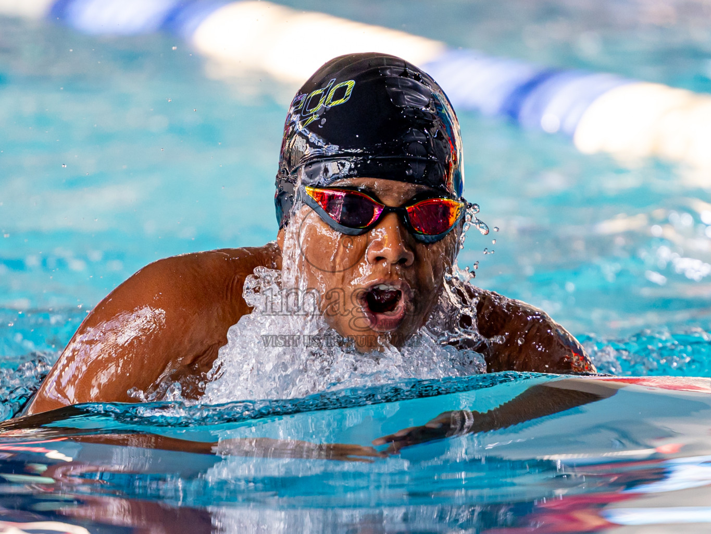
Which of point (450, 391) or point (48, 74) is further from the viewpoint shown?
point (48, 74)

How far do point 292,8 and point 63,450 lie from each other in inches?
572

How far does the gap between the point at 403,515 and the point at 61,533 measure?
1.53ft

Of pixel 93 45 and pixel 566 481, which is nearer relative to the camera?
pixel 566 481

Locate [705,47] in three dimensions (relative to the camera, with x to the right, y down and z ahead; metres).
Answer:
(3.59, -2.25, 16.64)

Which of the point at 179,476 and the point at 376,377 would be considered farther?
the point at 376,377

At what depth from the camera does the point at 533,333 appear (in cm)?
442

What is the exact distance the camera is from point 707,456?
2.54 m

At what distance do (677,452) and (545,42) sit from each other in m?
14.2

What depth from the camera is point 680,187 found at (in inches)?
446

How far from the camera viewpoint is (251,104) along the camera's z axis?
13704 mm

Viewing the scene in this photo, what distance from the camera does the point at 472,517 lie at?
224cm

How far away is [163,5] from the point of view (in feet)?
52.2

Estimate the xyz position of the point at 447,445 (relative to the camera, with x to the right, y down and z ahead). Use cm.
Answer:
(15, 29, 262)

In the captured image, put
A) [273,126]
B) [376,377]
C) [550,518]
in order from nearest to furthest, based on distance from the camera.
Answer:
[550,518] → [376,377] → [273,126]

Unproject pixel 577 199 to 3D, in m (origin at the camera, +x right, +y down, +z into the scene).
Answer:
(1.52, -0.46, 11.07)

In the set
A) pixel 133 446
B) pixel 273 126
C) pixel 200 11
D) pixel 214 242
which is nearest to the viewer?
pixel 133 446

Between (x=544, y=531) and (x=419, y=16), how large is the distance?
15.0 m

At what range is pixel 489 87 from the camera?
1385cm

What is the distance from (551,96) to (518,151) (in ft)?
3.83

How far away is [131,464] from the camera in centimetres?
250

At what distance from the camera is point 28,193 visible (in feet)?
33.3

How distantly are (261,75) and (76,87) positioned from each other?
2129 mm
